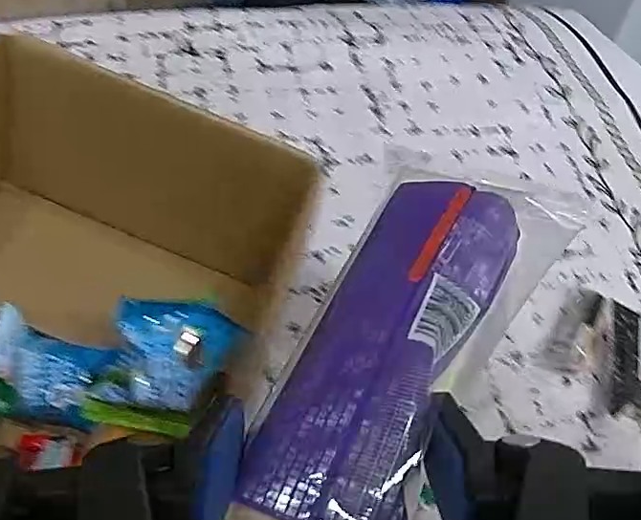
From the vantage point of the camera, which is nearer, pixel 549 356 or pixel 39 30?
pixel 549 356

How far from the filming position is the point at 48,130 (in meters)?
0.31

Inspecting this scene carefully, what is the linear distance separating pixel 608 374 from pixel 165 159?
0.25 meters

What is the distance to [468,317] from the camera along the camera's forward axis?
0.517 feet

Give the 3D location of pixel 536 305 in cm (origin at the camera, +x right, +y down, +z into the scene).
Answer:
(11.9, 2.5, 38.0)

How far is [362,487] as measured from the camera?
0.13 metres

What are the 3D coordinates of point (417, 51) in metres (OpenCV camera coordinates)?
(0.067, -0.145, 0.476)

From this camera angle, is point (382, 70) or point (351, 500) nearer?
point (351, 500)

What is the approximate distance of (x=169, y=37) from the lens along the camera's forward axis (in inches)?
17.40

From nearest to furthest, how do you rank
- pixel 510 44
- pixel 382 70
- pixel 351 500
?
pixel 351 500, pixel 382 70, pixel 510 44

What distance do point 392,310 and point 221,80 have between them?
311mm

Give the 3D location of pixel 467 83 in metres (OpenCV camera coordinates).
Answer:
(0.101, -0.121, 0.471)

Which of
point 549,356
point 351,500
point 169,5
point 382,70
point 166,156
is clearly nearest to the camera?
point 351,500

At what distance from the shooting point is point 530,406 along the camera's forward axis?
0.34 m

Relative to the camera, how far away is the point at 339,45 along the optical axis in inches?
18.29

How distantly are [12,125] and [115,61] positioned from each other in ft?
0.43

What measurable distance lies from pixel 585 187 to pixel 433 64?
133mm

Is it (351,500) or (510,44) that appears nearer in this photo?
(351,500)

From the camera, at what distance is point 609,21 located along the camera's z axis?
885 millimetres

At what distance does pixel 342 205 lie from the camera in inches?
15.62

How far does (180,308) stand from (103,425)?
60 millimetres

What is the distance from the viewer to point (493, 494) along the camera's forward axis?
97 millimetres

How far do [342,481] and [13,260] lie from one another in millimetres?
241
